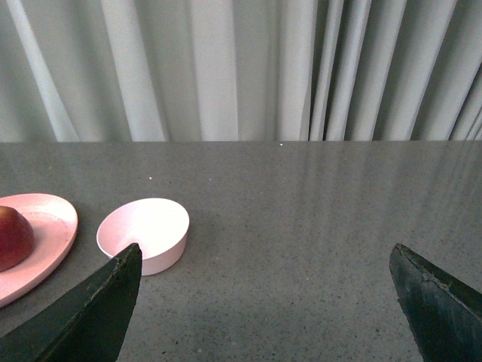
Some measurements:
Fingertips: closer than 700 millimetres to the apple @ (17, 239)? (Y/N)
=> Y
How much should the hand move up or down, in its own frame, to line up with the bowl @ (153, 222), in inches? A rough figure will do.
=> The gripper's vertical error to the bowl @ (153, 222), expressed in its own frame, is 8 inches down.
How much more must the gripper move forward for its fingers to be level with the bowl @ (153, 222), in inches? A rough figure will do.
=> Looks like 11 inches.
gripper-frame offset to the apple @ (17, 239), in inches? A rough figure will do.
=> Move the gripper 12 inches to the left, 7 inches down and 9 inches forward.
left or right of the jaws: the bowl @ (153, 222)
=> Hmm, left.
